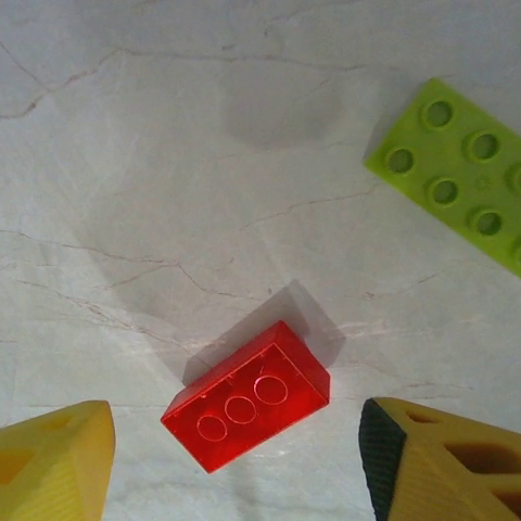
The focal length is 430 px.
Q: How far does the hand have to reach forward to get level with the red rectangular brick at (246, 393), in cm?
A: About 5.8 centimetres, forward only.
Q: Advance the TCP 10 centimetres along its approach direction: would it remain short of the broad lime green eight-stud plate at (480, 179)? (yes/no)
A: No
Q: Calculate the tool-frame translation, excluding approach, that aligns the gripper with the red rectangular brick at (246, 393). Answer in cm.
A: It's 0.5 centimetres to the right and 4.7 centimetres down.
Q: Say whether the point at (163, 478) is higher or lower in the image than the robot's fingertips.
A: In the image, the point at (163, 478) appears lower than the robot's fingertips.
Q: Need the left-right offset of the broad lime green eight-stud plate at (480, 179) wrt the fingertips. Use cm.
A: Best guess: 7.3 centimetres to the right.
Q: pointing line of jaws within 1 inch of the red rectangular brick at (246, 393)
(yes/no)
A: No
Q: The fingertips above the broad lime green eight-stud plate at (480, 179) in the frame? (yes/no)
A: No.
